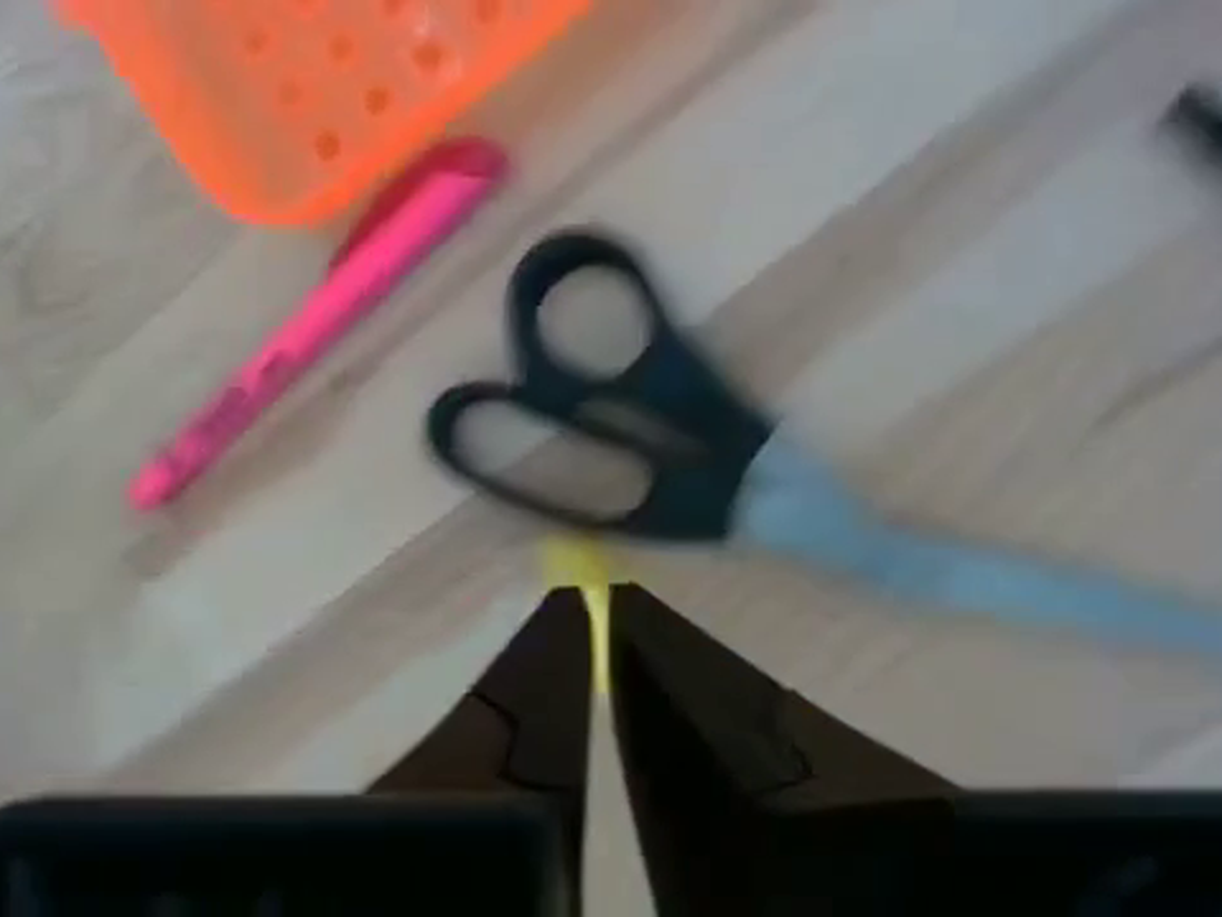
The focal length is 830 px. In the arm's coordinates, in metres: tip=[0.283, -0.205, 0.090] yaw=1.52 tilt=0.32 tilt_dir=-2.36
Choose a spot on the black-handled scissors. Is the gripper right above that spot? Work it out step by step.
Black-handled scissors: at (622, 447)
Where the gripper would land: (650, 491)
Error right in the picture ≈ -0.008 m
Error up in the picture ≈ 0.011 m
Picture right, in the arm's axes = (cos(yaw), sin(yaw)) = (cos(1.52), sin(1.52)) = (0.051, 0.999)
Picture up, in the arm's axes = (-sin(yaw), cos(yaw)) = (-0.999, 0.051)
Move = error right · picture right + error up · picture up = -0.008 · (0.051, 0.999) + 0.011 · (-0.999, 0.051) = (-0.011, -0.007) m
Goal = tip + move = (0.283, -0.205) + (-0.011, -0.007) = (0.272, -0.212) m
Distance to move = √((-0.011)² + (-0.007)²) = 0.013 m
Lined up (within 0.02 m)? 0.013 < 0.02, so yes
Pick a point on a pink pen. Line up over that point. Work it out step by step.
Pink pen: at (316, 322)
Where the gripper would land: (650, 491)
Error right in the picture ≈ -0.092 m
Error up in the picture ≈ 0.042 m
Picture right, in the arm's axes = (cos(yaw), sin(yaw)) = (cos(1.52), sin(1.52)) = (0.051, 0.999)
Picture up, in the arm's axes = (-sin(yaw), cos(yaw)) = (-0.999, 0.051)
Move = error right · picture right + error up · picture up = -0.092 · (0.051, 0.999) + 0.042 · (-0.999, 0.051) = (-0.047, -0.090) m
Goal = tip + move = (0.283, -0.205) + (-0.047, -0.090) = (0.236, -0.295) m
Distance to move = √((-0.047)² + (-0.090)²) = 0.102 m
Lined up to begin with (within 0.02 m)? 0.102 ≥ 0.02, so no
